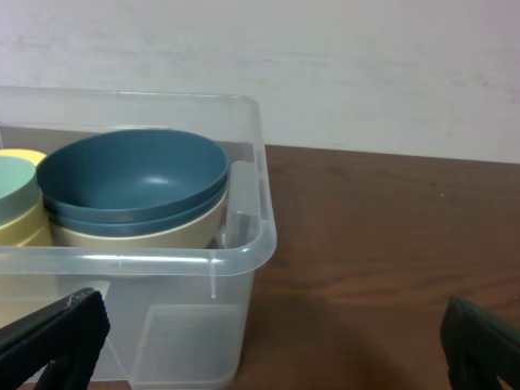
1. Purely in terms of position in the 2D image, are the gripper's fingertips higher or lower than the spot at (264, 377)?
higher
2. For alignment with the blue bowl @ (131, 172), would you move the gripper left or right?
left
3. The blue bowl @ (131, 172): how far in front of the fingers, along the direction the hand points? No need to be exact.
about 28 cm
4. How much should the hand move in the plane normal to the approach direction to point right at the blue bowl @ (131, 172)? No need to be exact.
left by 15 cm, down by 7 cm
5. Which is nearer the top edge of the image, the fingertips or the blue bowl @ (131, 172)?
the blue bowl @ (131, 172)
